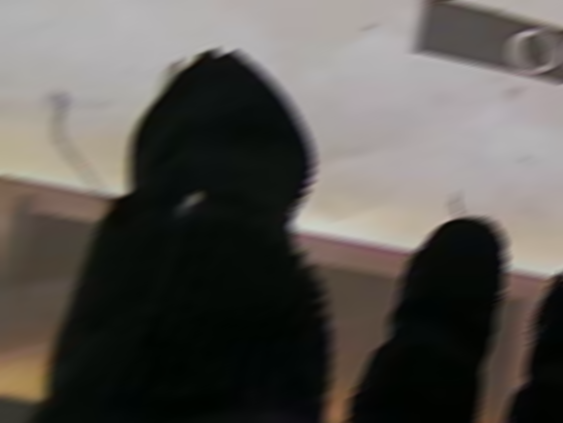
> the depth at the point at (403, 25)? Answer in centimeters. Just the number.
48
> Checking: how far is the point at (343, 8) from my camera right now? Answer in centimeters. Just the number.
49
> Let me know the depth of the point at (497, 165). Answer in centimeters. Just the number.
47
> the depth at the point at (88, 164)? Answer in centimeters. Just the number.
51
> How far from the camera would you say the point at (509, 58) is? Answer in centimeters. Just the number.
47
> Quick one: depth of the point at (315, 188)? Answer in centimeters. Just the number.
48
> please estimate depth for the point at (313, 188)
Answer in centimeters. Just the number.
48
